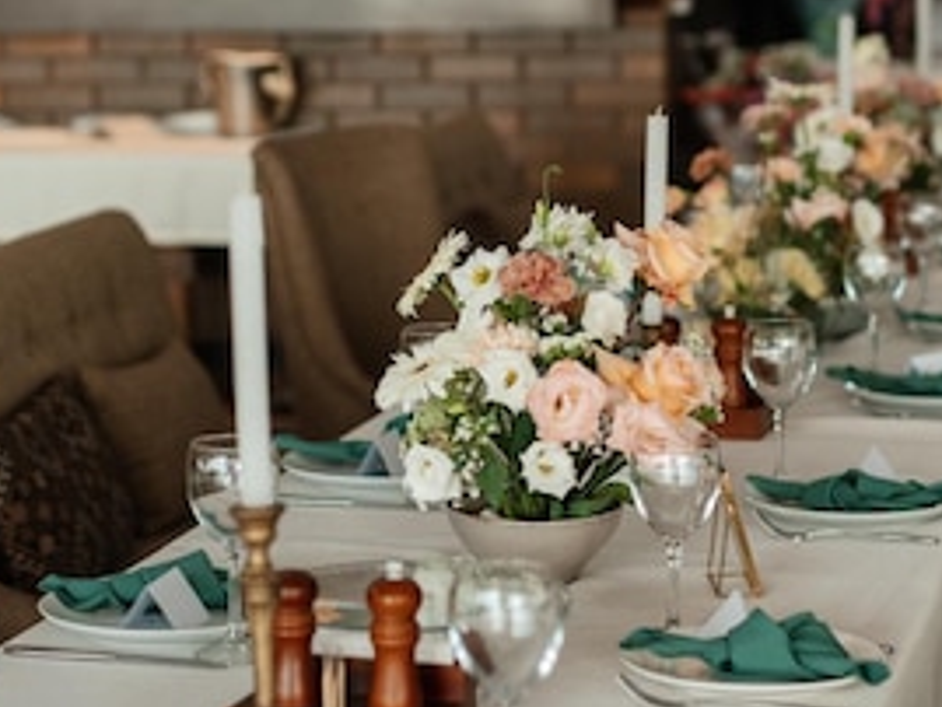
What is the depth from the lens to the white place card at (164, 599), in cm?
258.7
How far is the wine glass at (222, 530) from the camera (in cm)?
246.7
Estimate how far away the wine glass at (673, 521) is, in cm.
253.5
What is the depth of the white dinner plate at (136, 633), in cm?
254.5
